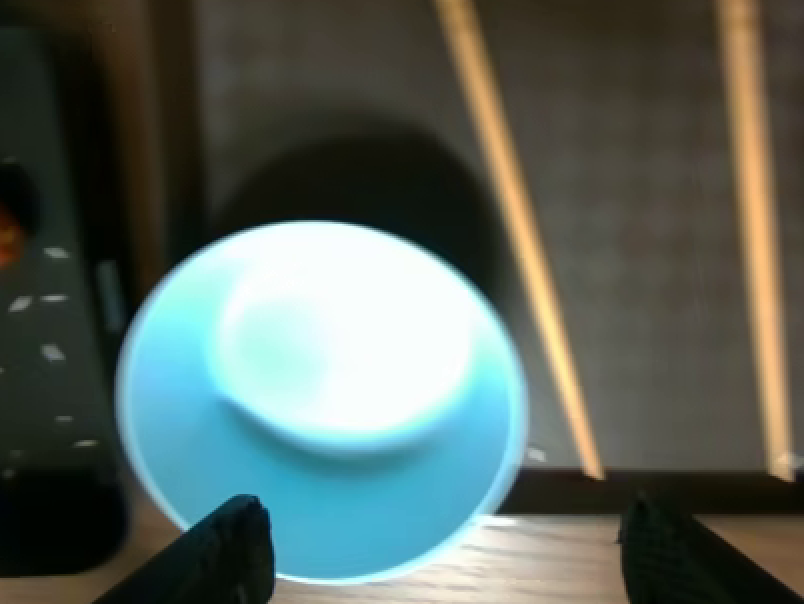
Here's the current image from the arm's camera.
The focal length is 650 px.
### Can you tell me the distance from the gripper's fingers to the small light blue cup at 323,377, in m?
0.151 m.

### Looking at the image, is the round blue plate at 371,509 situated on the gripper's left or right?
Left.

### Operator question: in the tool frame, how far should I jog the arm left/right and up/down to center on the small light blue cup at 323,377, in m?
0.043 m left; 0.059 m down.

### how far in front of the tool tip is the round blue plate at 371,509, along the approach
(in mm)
104 mm.

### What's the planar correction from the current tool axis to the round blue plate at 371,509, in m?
0.024 m left; 0.096 m down.

